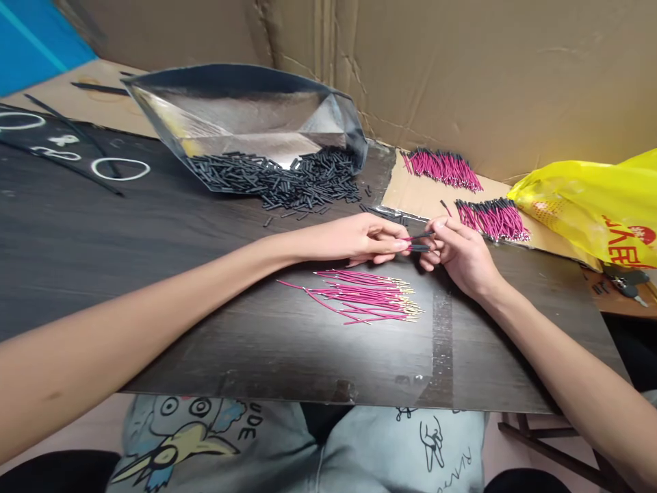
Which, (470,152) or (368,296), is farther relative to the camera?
(470,152)

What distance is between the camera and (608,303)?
0.23 metres

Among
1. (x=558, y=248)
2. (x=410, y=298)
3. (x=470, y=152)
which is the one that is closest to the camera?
(x=410, y=298)

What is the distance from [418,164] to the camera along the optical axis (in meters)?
0.37

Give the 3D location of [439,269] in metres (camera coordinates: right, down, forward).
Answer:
(0.144, 0.042, 0.263)

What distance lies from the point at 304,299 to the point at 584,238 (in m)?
0.44

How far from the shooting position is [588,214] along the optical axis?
0.774 ft

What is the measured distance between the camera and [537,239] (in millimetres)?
279

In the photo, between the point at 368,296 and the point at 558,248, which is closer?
the point at 368,296

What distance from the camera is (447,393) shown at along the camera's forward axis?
18.5 cm

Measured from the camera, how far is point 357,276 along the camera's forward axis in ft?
0.85

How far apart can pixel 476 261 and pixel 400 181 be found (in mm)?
242

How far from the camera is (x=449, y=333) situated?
215mm

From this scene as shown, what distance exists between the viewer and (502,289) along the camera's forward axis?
18.2cm

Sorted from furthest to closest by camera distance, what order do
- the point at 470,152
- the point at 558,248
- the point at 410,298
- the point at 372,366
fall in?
1. the point at 470,152
2. the point at 558,248
3. the point at 410,298
4. the point at 372,366

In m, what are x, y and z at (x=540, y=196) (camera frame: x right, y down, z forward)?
(0.378, -0.124, 0.295)

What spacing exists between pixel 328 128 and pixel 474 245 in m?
0.31

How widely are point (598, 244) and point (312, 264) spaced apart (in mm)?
442

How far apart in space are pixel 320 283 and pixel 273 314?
0.179 ft

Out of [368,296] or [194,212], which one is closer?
[368,296]

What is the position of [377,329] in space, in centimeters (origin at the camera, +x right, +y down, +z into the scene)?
(4.9, 11.6, 22.4)

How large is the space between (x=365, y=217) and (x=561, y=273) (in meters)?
0.35

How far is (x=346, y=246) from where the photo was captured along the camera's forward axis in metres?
0.21
